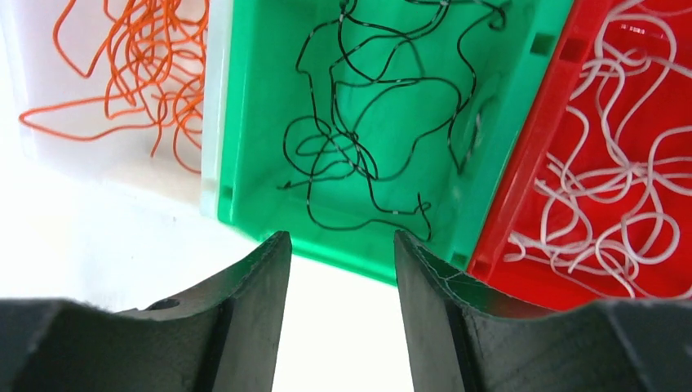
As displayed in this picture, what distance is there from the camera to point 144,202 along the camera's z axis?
287 mm

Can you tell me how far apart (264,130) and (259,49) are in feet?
0.131

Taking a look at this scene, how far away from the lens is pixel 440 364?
7.8cm

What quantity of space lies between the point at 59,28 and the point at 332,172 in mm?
167

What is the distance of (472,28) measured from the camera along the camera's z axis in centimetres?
18.4

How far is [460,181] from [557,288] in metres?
0.106

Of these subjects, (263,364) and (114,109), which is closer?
(263,364)

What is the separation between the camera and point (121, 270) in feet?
1.053

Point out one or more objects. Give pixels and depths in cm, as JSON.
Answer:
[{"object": "red bin", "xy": [522, 188], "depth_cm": 13.8}]

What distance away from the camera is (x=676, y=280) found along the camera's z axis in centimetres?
20.3

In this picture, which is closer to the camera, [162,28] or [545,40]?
[545,40]

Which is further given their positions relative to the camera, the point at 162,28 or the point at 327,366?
the point at 327,366

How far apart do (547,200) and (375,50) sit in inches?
5.09

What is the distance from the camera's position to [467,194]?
5.73 inches

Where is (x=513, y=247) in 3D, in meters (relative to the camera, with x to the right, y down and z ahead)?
(0.102, 0.030, 0.212)

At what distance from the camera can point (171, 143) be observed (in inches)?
10.03

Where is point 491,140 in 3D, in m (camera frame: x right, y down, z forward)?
(0.057, -0.022, 0.135)

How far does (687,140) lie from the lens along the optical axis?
0.174m
